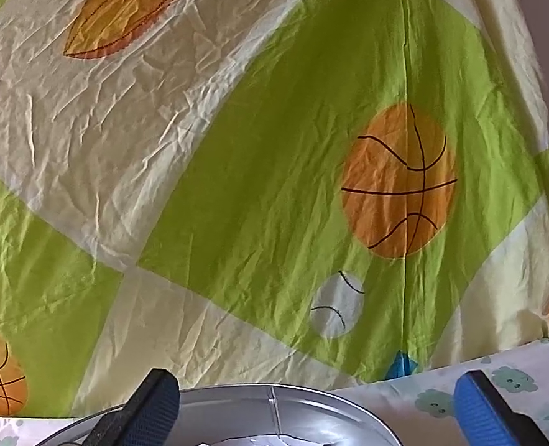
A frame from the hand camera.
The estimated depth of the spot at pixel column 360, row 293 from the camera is 390 millimetres.
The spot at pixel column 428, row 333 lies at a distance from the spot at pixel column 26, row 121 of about 511 millimetres.
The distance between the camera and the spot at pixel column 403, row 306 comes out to 394 millimetres.
